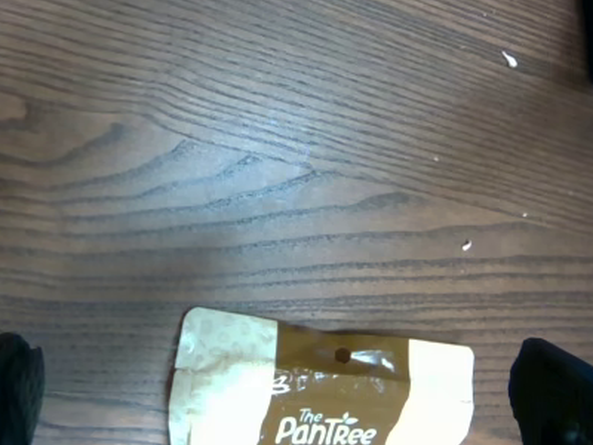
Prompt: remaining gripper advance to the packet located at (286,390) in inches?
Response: roughly 3.3 inches

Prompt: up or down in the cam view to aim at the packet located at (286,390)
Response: down

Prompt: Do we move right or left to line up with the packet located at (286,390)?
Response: right

